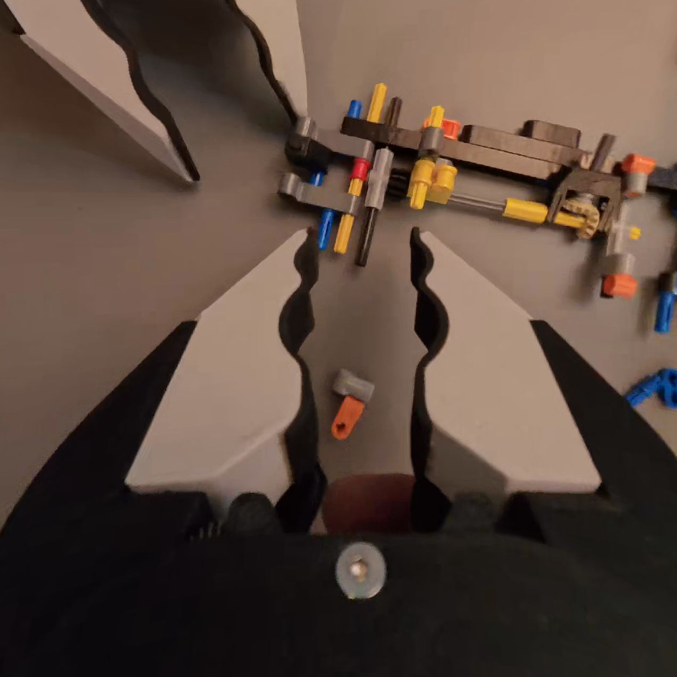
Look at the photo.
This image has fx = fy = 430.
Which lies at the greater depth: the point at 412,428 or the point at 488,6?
Depth comparison of the point at 412,428 and the point at 488,6: the farther is the point at 488,6.
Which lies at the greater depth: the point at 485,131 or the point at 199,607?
Depth comparison of the point at 485,131 and the point at 199,607: the farther is the point at 485,131.
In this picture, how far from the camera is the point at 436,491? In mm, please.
By my estimate, the point at 436,491 is 178 mm from the camera.
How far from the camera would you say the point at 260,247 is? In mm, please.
Relative to the camera, the point at 260,247 sits at a depth of 178 mm.
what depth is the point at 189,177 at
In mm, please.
From where the picture was taken, the point at 189,177 is about 164 mm away.
